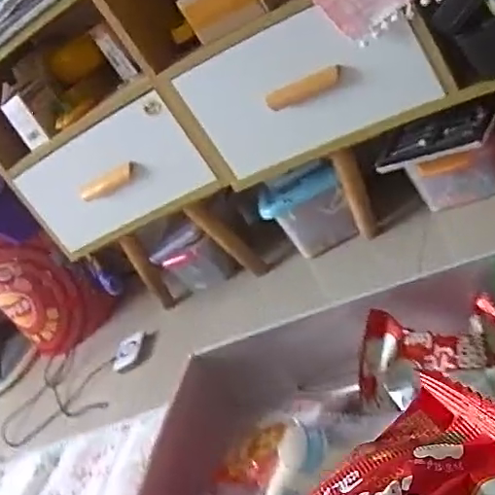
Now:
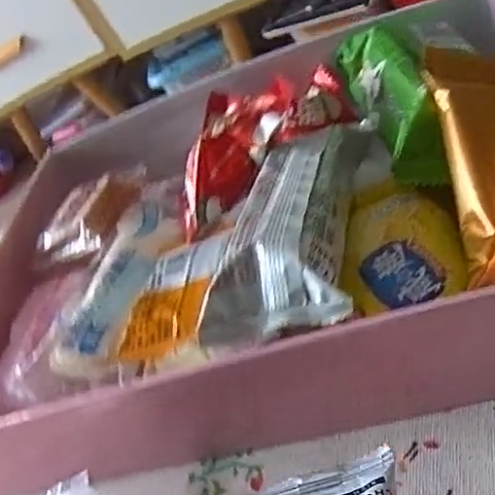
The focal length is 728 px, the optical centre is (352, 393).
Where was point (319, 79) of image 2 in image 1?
[482, 307]
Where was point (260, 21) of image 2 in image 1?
[372, 155]
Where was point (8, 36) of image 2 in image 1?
[117, 162]
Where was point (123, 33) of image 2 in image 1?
[234, 165]
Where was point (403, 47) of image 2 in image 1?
out of view
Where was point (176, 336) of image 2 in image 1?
out of view
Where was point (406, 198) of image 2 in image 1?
out of view
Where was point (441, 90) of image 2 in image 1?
out of view
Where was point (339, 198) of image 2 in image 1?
out of view
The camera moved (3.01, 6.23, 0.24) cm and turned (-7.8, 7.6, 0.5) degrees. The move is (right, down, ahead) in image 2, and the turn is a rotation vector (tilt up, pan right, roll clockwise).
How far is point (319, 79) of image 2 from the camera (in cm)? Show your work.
Match in image 1: (482, 307)
Lens distortion: too large to triangulate
Depth ~ 32.7 cm
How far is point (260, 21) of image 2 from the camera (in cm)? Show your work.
Match in image 1: (372, 155)
Lens distortion: too large to triangulate
Depth ~ 102.9 cm
